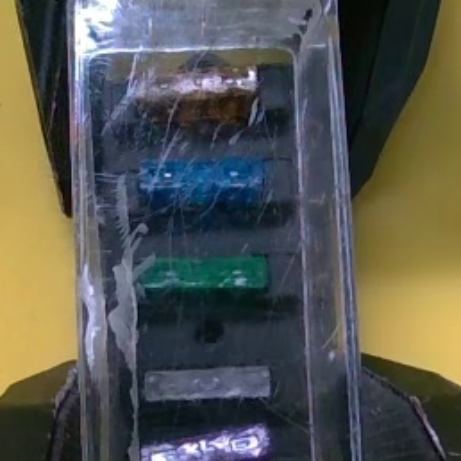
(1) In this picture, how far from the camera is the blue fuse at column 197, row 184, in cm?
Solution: 9.6 cm
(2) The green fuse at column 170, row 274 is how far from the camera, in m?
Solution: 0.095 m
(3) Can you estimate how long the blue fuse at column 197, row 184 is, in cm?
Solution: 1.7 cm
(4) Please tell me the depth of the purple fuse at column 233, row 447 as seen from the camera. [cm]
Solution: 9.3 cm
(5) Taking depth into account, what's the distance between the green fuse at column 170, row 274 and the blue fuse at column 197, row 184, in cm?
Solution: 1.3 cm
